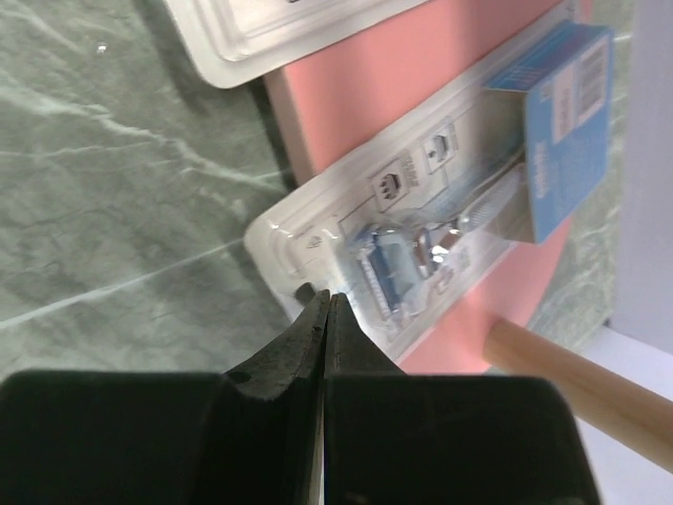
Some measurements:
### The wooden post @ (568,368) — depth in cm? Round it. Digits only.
22

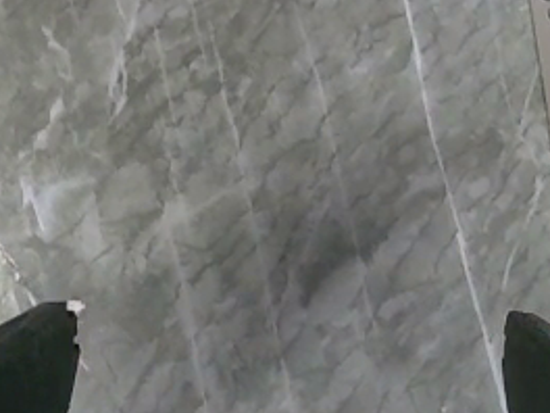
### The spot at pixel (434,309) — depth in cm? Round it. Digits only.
30

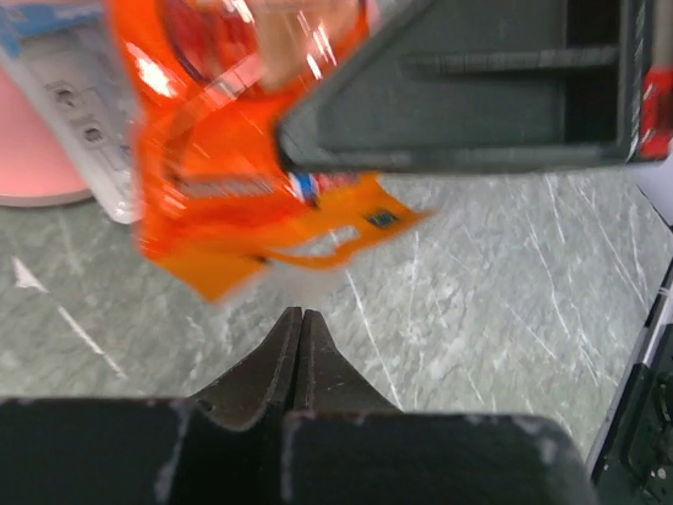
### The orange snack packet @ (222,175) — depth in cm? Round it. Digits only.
11

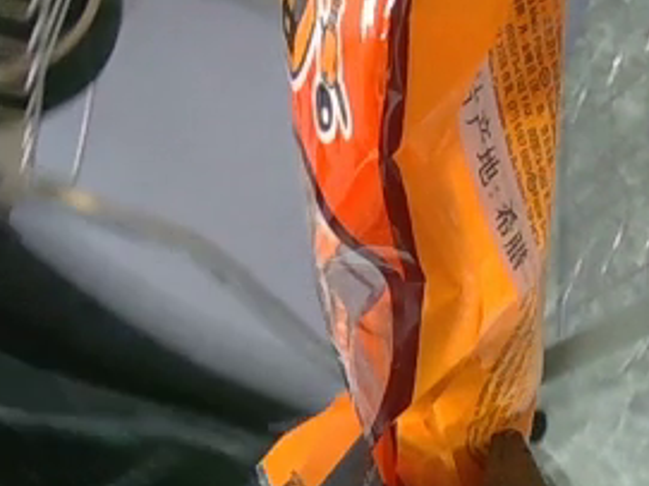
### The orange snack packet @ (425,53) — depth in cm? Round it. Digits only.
10

